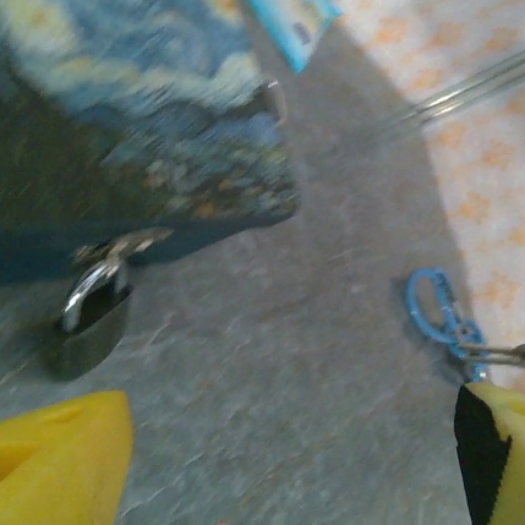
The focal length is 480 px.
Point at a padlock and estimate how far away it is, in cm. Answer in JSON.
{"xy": [89, 329], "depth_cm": 16.4}
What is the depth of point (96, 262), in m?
0.158
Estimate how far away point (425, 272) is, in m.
0.505
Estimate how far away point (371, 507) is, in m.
0.315
